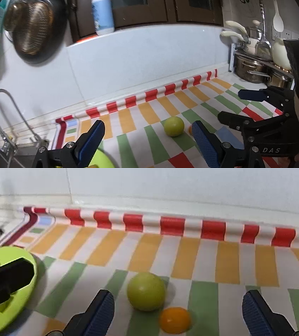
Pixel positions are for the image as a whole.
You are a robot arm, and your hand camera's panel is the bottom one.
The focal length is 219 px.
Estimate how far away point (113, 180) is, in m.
0.395
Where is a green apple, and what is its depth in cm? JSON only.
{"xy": [146, 291], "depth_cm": 24.7}
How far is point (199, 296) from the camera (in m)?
0.287
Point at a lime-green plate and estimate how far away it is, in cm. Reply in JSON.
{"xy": [9, 308], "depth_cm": 22.3}
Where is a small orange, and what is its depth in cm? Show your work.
Location: (174, 320)
Edges: (158, 321), (191, 321)
Apparent size = 191 - 158 = 33 px
Real size ≈ 3.7 cm
Depth = focal length * real size / apparent size = 219 * 3.7 / 33 = 24.6 cm
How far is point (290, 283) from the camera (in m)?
0.303
